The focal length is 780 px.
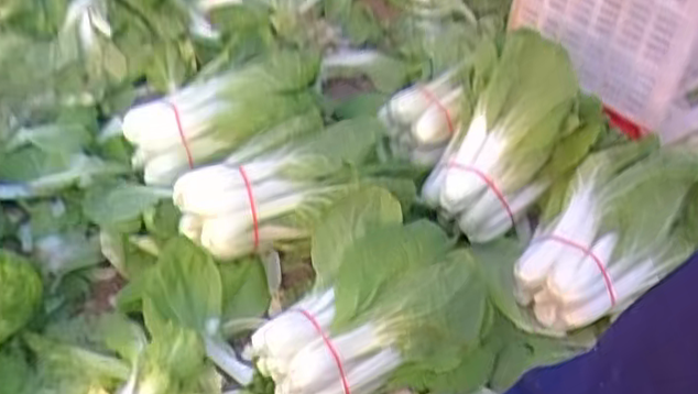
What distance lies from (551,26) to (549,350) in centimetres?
58.5

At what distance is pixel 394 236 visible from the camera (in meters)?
0.855

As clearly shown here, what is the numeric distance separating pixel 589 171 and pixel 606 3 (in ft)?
1.237

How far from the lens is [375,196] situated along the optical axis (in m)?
0.914

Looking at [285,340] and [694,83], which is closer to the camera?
[285,340]

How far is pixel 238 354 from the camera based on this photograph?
858mm

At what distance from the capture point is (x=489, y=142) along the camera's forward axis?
0.981 m

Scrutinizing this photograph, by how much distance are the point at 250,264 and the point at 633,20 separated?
2.244 ft

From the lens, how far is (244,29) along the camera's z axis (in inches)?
49.87

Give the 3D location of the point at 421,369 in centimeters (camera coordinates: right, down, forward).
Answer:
(7.6, 18.2, 82.5)

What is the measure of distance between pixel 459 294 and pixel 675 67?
542 millimetres

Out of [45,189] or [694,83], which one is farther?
[694,83]

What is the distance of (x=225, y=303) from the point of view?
35.86 inches

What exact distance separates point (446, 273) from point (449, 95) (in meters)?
0.385

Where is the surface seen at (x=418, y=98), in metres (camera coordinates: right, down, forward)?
(0.101, -0.142, 1.124)

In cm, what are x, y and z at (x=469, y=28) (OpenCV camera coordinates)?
(22.5, -31.5, 145.2)

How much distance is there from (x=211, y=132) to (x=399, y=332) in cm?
38.0

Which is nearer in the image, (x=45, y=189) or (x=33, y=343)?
(x=33, y=343)

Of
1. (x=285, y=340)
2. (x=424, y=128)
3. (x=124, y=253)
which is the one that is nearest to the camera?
(x=285, y=340)

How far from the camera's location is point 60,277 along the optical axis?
3.091ft

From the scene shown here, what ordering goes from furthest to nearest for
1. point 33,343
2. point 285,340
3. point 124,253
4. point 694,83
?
point 694,83
point 124,253
point 33,343
point 285,340

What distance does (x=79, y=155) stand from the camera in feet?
3.541

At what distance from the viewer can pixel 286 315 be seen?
813 mm
